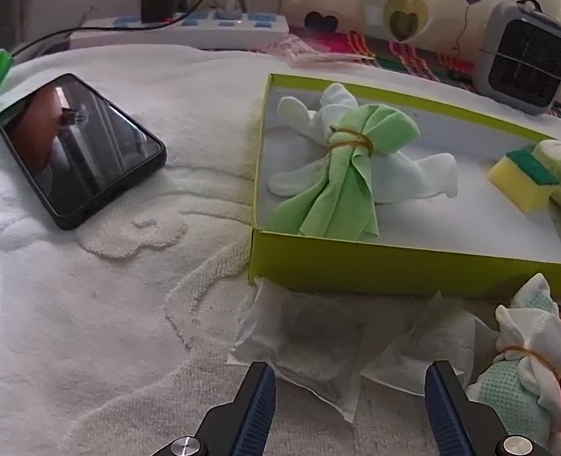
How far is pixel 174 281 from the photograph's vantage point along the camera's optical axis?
0.566 ft

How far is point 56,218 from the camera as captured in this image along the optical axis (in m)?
0.182

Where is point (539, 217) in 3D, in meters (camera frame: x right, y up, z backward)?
(0.182, 0.011, -0.232)

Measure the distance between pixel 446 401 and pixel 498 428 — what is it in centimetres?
1.6

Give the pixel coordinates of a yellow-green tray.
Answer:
(451, 274)

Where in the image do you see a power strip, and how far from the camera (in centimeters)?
(198, 28), 38.5 centimeters

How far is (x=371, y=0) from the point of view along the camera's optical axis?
0.465 m

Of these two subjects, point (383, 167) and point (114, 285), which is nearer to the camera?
point (114, 285)

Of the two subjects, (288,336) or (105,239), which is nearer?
(288,336)

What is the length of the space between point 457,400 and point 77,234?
185mm

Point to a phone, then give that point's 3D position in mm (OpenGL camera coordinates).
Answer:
[81, 151], at (-122, 48, -213)

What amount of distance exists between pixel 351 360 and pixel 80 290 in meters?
0.125

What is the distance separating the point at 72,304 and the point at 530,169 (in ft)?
0.924

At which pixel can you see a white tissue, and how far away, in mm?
[331, 347], 149 mm

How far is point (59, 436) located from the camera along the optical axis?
11.6 centimetres

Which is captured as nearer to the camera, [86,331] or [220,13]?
[86,331]

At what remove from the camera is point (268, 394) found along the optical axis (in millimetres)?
106

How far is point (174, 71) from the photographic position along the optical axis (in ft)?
1.051

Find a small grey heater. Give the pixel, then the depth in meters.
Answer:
(527,59), 0.366 meters

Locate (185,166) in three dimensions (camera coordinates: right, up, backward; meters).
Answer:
(-0.058, 0.038, -0.230)

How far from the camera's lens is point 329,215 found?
0.586ft

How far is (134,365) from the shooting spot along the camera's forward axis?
14.1 cm
